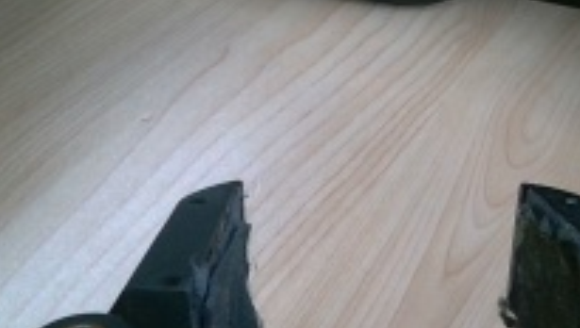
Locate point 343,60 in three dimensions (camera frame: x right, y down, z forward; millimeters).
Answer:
(25, -47, 286)

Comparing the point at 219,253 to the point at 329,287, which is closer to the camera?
the point at 219,253

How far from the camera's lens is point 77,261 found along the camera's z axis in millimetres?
196

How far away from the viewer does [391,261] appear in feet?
0.776

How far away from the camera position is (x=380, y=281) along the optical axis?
23.0 cm

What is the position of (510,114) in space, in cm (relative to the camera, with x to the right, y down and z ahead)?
(11.1, -2.5, 30.8)

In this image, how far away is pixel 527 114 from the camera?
1.025 feet

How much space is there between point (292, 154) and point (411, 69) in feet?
0.287

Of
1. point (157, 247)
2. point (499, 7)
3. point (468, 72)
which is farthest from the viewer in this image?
point (499, 7)

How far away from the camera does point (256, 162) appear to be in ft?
0.787

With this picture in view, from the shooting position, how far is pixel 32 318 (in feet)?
0.598

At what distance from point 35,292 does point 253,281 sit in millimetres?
69

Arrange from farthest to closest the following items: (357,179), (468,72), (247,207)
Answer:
(468,72) > (357,179) > (247,207)

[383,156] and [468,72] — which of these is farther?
[468,72]

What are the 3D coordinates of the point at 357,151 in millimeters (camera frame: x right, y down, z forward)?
(29, -5, 260)

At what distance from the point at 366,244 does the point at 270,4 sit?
0.401 feet

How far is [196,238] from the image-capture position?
86mm

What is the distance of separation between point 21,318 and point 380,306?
121 millimetres

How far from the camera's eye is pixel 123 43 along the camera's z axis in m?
0.248

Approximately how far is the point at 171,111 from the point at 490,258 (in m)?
0.144

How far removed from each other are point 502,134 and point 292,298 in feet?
0.479

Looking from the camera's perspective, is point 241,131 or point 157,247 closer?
point 157,247

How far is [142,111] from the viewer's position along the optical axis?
0.235 meters
